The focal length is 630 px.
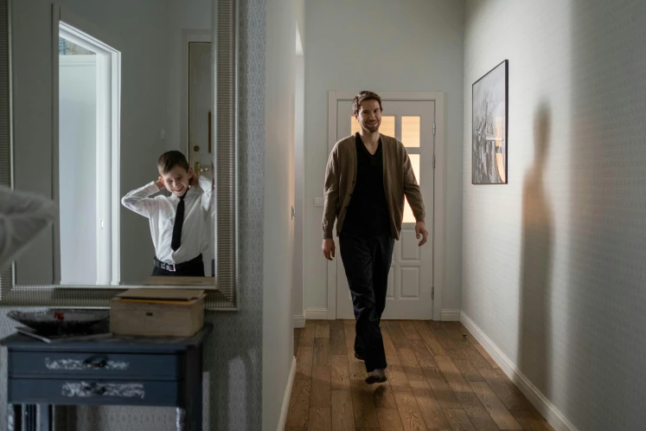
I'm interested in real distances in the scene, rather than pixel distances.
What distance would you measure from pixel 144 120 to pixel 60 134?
299 mm

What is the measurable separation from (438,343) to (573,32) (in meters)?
2.42

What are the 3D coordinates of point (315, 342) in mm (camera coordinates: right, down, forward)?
(-56, 904, 4468)

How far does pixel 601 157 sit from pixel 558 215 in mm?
522

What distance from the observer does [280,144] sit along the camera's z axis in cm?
275

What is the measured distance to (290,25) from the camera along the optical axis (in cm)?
322

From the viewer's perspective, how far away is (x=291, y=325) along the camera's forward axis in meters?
3.54

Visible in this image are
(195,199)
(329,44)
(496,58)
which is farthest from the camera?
(329,44)

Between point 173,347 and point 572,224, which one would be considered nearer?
point 173,347

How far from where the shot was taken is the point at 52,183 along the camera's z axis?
2157mm

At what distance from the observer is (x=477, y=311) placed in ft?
15.0

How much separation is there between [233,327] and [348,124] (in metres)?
3.18

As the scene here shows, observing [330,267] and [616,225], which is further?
[330,267]

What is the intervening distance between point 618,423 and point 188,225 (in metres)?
1.72

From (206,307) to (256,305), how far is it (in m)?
0.17

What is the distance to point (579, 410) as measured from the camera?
266 cm

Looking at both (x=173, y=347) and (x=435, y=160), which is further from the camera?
(x=435, y=160)

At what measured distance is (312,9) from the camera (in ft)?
16.7

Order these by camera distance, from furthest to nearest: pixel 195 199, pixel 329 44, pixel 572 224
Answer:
pixel 329 44
pixel 572 224
pixel 195 199

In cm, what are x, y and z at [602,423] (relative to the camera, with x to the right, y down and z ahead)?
(109, 81, 244)

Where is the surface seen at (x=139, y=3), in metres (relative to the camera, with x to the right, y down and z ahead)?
(-0.63, -0.73, 2.17)

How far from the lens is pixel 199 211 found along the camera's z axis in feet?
7.02

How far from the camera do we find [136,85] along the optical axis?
2140mm
